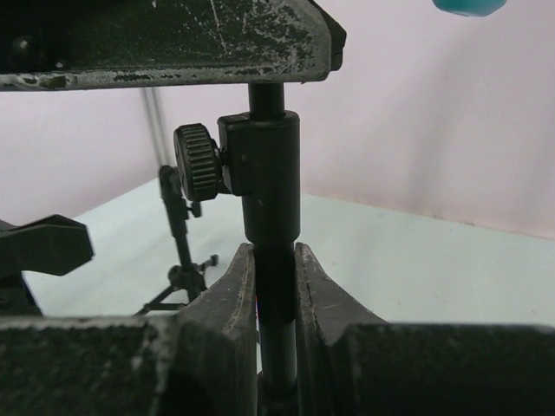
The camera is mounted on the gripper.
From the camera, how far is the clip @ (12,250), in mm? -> 219 millimetres
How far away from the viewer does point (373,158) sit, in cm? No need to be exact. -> 68 centimetres
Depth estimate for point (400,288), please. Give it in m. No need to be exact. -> 0.49 metres
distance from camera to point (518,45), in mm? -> 504 millimetres
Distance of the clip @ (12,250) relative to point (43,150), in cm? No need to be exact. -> 60 centimetres
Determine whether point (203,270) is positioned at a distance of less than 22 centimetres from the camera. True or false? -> false
